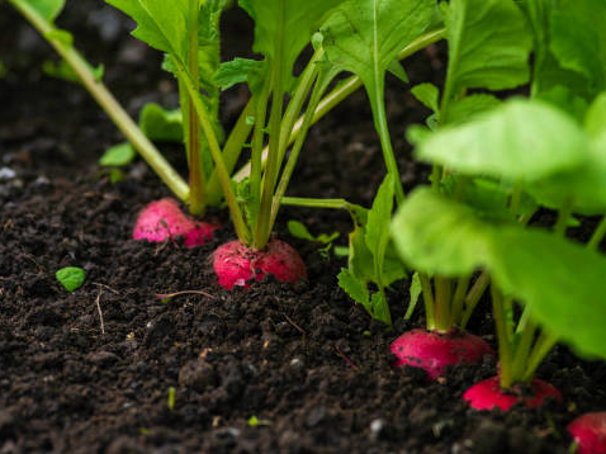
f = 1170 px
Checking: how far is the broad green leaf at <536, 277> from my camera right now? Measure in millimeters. Its depth is about 295 mm.
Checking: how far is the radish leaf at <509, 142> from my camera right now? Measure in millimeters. Its depth is about 277 mm.
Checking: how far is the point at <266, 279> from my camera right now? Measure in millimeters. Its depth is about 442 mm.
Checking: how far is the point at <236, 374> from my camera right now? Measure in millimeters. Its depth is about 380 mm.
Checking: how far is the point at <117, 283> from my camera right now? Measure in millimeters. Its depth is about 459 mm.
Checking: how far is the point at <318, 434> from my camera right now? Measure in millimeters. Its depth is about 355 mm.
